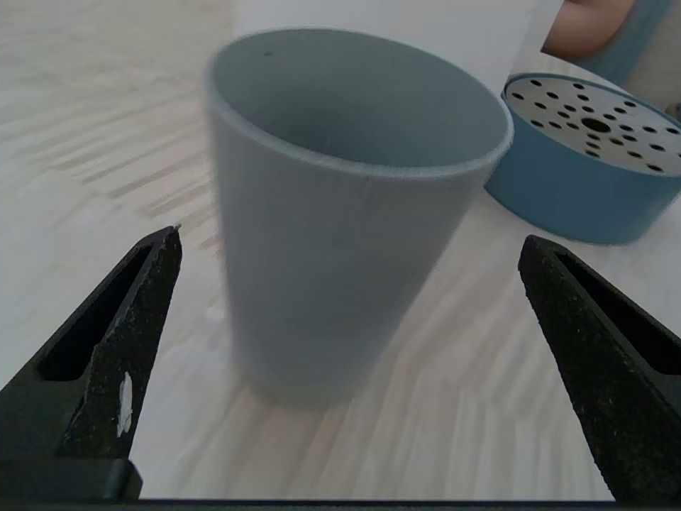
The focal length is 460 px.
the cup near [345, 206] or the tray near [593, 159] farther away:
The tray
